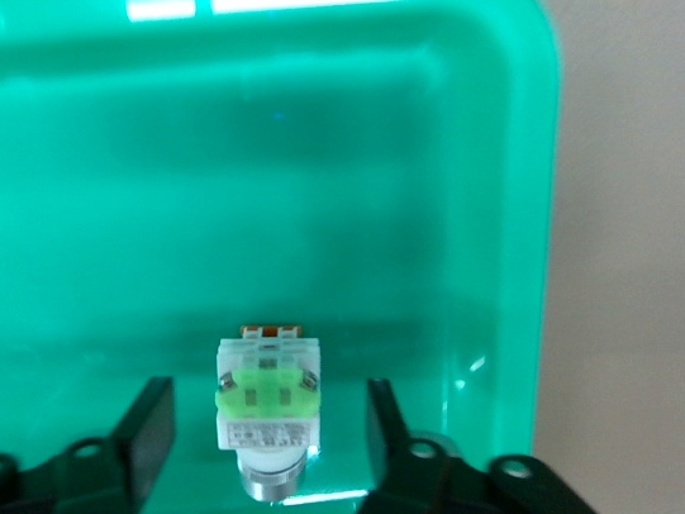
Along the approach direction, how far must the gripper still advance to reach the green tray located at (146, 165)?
Approx. 0.7 inches
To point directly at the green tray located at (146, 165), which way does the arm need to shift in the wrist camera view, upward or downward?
Up
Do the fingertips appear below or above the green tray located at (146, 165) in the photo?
Below
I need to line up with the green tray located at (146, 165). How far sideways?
Left by 1.8 inches
